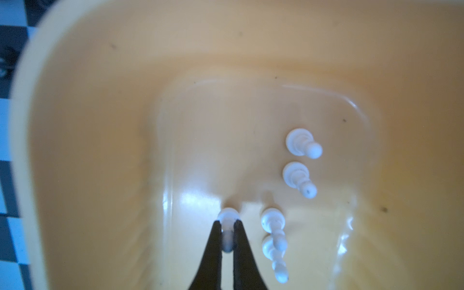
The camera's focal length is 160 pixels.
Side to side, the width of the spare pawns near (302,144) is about 2.1 cm.
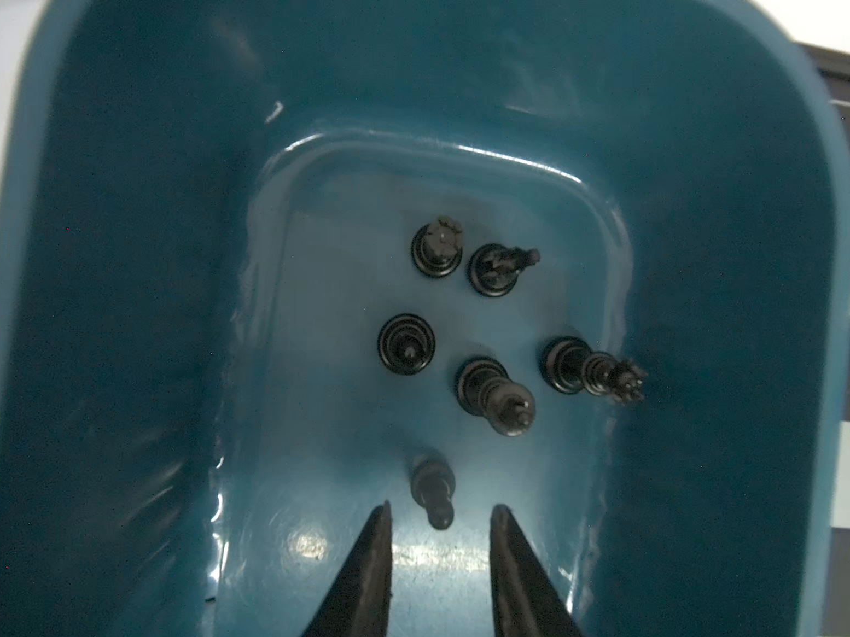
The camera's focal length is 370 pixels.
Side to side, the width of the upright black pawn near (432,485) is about 1.5 cm.
